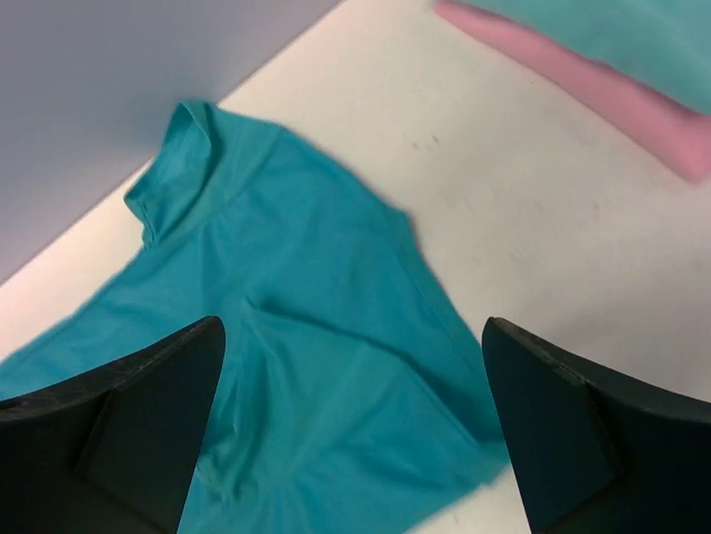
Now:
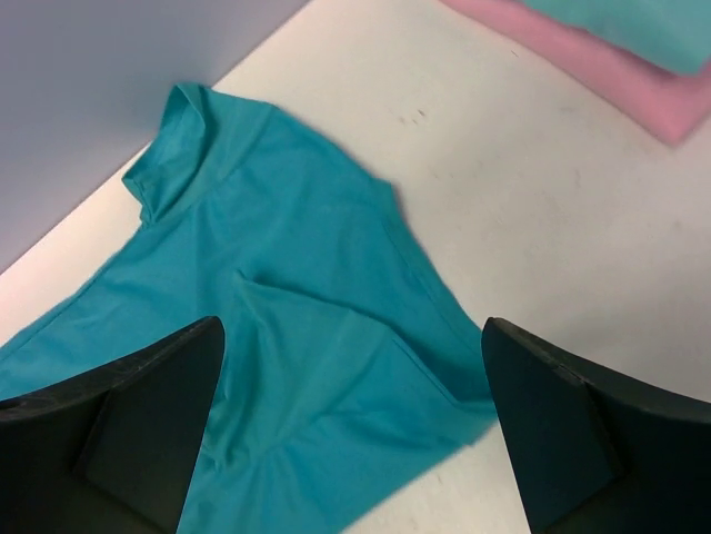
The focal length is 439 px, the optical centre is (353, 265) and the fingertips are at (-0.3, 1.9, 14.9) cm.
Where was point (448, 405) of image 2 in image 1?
[465, 444]
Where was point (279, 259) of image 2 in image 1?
[288, 285]
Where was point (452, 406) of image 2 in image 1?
[470, 445]
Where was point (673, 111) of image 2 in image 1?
[696, 148]
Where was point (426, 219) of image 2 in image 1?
[441, 250]
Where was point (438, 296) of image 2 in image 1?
[454, 330]
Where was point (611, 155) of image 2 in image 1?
[630, 188]
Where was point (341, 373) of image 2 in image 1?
[353, 406]
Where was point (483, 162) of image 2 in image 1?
[499, 192]
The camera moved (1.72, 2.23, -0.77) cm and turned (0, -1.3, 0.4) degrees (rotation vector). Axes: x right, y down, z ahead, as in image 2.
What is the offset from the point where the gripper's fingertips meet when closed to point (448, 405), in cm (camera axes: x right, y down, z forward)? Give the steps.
Same point in image 1: (465, 444)
Lens distortion: small
Corrected for the turn = (465, 444) rotated by (0, 1.3, -0.4) degrees = (477, 444)
Disparity in y = 444 - 405 = 39 px
Pixels from centre = 444 - 265 = 179 px
Depth = (focal length × move down - pixels from centre × move ahead) / disparity = (439 × 2.23 - 179 × (-0.77)) / 39 = (978.97 - (-137.83)) / 39 = 1116.8 / 39 = 28.6 cm
Right of the camera = (x - centre x) × depth / focal length = (448 - 353) × 28.6 / 439 = 6.2 cm
Down from the camera = (y - centre y) × depth / focal length = (405 - 265) × 28.6 / 439 = 9.1 cm
Offset = (right, down, depth) - fingertips = (6.2, 9.1, 28.6) - (-0.3, 1.9, 14.9) = (6.5, 7.2, 13.7) cm
Between the fingers? no
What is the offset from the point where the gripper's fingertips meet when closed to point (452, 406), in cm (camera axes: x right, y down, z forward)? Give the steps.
Same point in image 1: (470, 445)
Lens distortion: small
Corrected for the turn = (470, 445) rotated by (0, 1.3, -0.4) degrees = (482, 445)
Disparity in y = 445 - 406 = 39 px
Pixels from centre = 445 - 265 = 180 px
Depth = (focal length × move down - pixels from centre × move ahead) / disparity = (439 × 2.23 - 180 × (-0.77)) / 39 = (978.97 - (-138.6)) / 39 = 1117.57 / 39 = 28.7 cm
Right of the camera = (x - centre x) × depth / focal length = (452 - 353) × 28.7 / 439 = 6.5 cm
Down from the camera = (y - centre y) × depth / focal length = (406 - 265) × 28.7 / 439 = 9.2 cm
Offset = (right, down, depth) - fingertips = (6.5, 9.2, 28.7) - (-0.3, 1.9, 14.9) = (6.8, 7.3, 13.8) cm
Between the fingers? no
